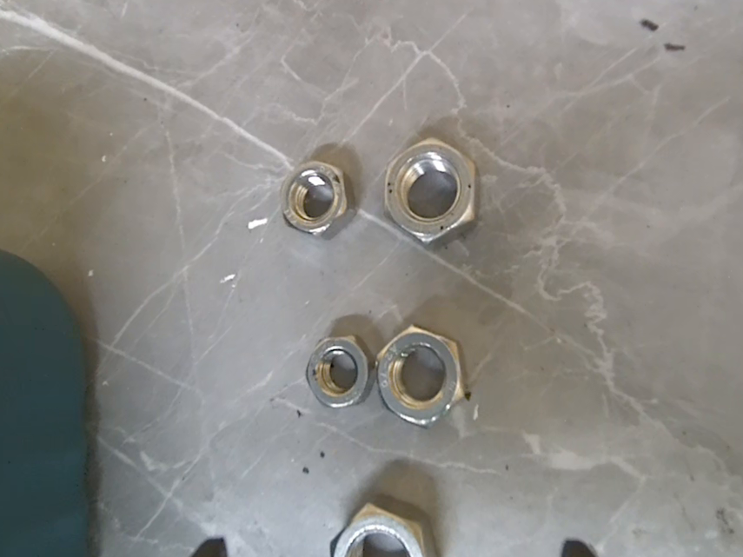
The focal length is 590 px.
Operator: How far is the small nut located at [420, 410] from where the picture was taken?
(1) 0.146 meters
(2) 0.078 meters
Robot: (1)
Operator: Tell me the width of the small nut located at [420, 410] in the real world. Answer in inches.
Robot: 0.9 inches
